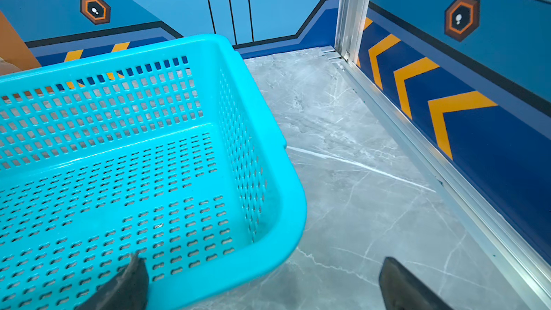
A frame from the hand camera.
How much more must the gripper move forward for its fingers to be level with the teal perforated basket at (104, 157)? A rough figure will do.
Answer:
Looks like 18 centimetres.
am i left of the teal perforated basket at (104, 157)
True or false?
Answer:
False.
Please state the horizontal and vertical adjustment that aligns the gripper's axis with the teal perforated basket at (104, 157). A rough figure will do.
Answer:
You'd move 19 centimetres left and 6 centimetres down.
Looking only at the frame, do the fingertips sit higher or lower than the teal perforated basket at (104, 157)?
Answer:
In the frame, the fingertips appear lower than the teal perforated basket at (104, 157).
